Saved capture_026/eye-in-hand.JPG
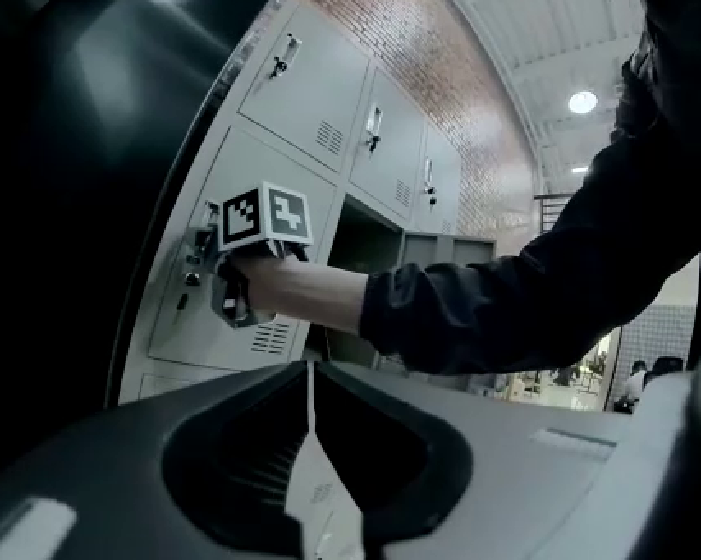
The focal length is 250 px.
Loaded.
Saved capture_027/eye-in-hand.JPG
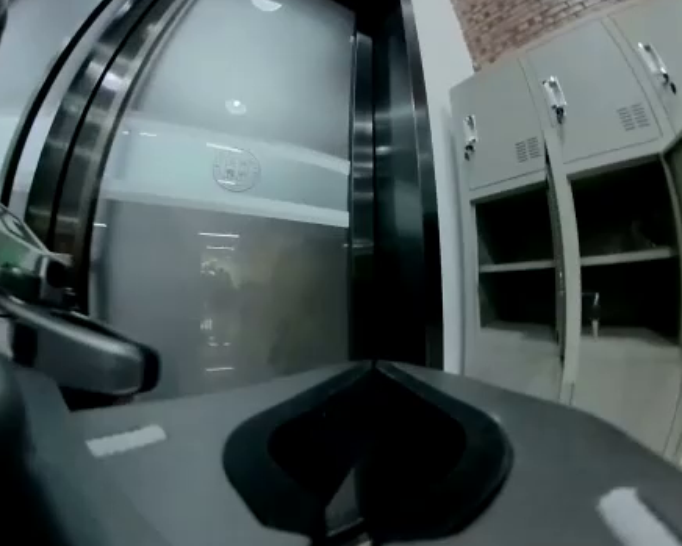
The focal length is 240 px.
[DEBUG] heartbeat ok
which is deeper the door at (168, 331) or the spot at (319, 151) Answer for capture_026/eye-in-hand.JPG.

The spot at (319, 151).

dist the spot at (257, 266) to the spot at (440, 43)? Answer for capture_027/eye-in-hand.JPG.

1.29 metres.

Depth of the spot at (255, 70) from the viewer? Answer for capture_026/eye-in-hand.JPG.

0.35 metres.

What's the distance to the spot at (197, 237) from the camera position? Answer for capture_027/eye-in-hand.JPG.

0.55 metres.

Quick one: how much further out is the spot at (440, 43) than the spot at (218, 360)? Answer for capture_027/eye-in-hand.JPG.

0.19 metres.

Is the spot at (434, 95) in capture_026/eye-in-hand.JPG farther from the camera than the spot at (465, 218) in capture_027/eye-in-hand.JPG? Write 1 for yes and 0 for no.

1

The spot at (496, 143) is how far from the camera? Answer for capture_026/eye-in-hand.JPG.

2.63 metres.

